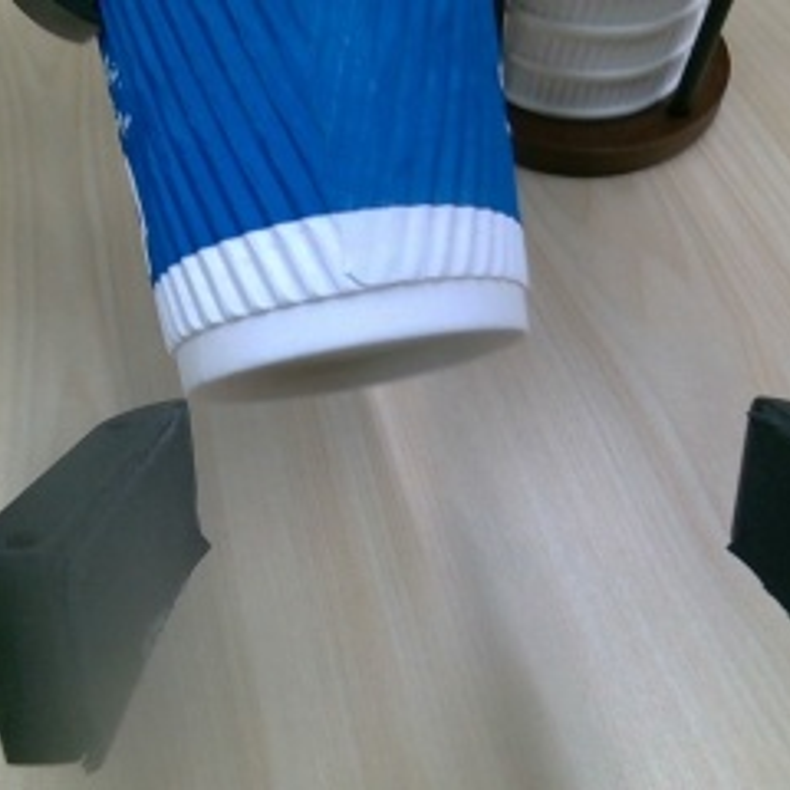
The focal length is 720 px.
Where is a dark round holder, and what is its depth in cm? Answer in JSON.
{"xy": [617, 146], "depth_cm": 23.5}
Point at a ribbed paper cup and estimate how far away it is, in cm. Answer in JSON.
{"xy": [311, 106], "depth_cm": 9.3}
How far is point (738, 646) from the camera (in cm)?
17.0
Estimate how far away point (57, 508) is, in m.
0.07
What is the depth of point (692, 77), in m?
0.23
